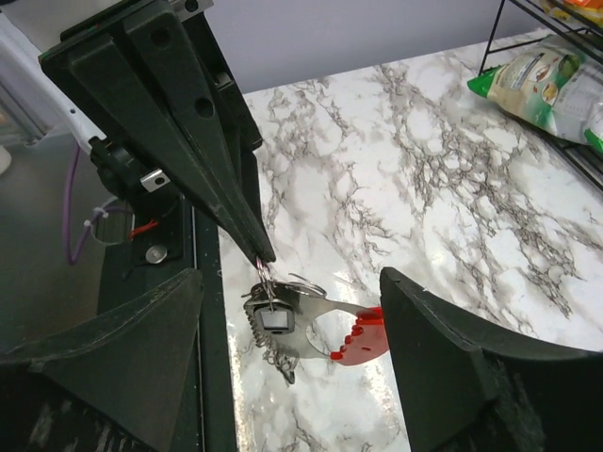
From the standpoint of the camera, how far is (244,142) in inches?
8.81

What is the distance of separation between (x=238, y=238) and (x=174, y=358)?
7.5 centimetres

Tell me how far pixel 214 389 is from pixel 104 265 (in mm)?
244

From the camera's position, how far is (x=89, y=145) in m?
0.429

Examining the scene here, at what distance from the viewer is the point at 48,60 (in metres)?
0.150

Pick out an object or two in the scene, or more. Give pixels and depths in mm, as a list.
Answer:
- tiny stubby dark key (274, 321): 199 mm

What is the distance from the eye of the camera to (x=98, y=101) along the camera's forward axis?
0.512ft

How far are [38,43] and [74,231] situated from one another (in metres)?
0.475

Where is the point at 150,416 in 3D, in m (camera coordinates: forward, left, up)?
(0.099, 0.042, -0.051)

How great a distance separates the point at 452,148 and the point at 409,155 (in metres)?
0.069

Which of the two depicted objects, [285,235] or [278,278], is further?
[285,235]

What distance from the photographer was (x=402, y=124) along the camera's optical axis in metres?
0.615

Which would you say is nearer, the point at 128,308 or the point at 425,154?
the point at 128,308

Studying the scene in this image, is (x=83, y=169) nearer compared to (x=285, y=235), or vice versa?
(x=285, y=235)

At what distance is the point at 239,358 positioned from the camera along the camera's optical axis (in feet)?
1.369

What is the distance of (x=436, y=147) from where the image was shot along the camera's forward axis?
1.889ft

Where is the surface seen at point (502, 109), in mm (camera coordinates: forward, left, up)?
(610, -331, 197)

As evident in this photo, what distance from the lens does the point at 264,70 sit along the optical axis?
72.0 centimetres
